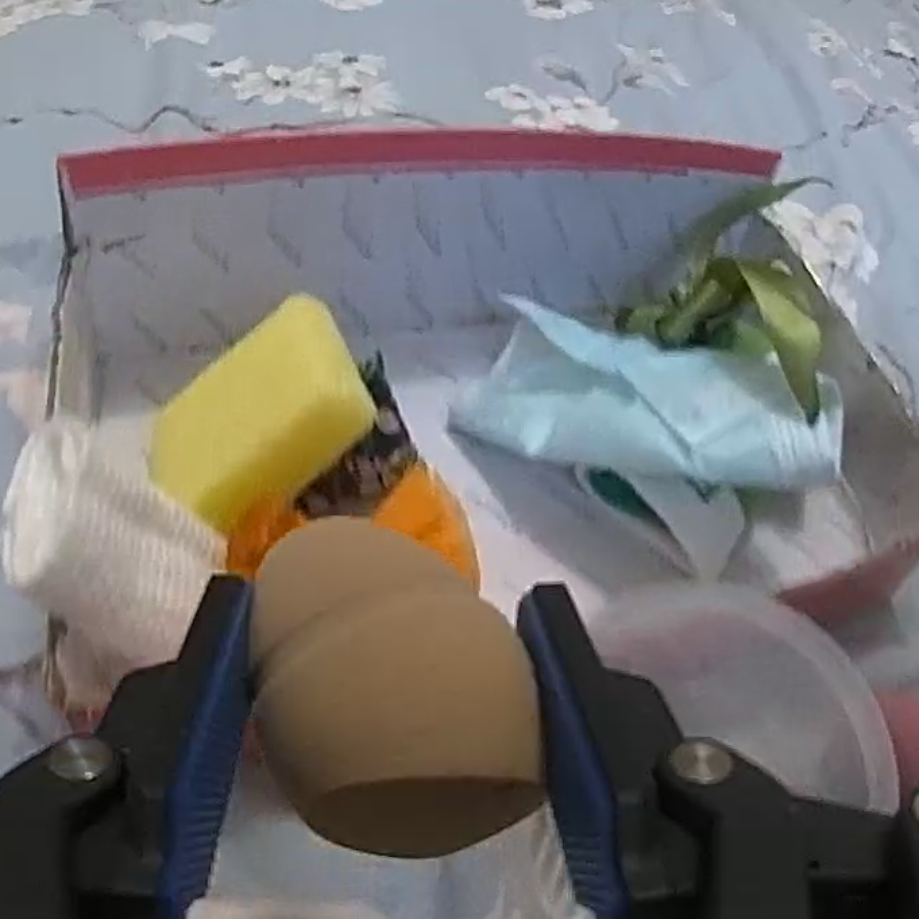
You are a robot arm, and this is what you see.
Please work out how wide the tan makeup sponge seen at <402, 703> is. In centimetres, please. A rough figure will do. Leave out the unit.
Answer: 4
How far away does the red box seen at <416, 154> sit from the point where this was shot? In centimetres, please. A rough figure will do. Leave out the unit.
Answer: 28
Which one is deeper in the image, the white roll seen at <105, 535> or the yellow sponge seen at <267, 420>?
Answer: yellow sponge
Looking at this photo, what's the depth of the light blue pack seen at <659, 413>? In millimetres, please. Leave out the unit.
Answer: 238
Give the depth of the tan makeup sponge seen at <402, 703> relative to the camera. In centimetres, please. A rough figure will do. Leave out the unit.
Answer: 9
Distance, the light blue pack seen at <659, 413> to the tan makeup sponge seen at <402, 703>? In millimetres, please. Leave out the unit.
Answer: 168
